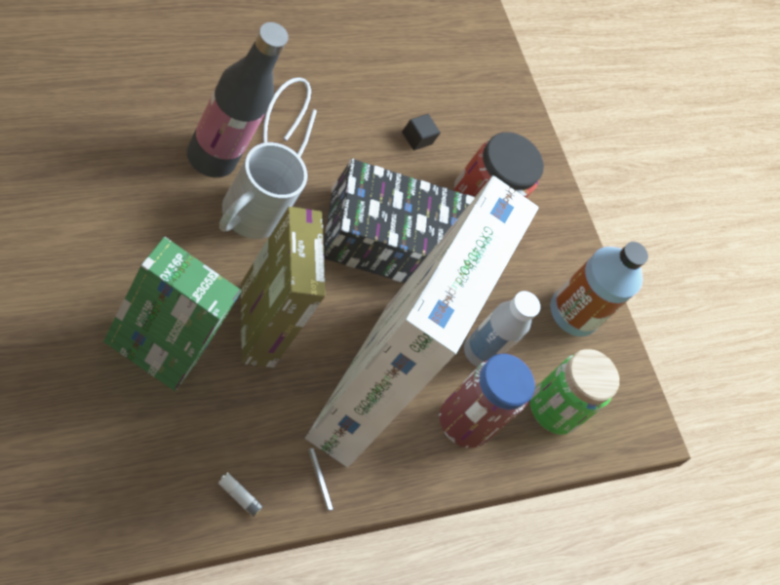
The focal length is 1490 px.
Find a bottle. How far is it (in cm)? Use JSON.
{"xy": [599, 289], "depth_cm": 170.3}
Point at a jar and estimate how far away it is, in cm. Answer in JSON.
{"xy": [487, 401], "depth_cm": 156.6}
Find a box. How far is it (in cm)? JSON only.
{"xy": [387, 220], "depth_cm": 167.3}
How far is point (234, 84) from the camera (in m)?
1.568
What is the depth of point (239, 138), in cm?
163.0
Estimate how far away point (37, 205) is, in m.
1.590
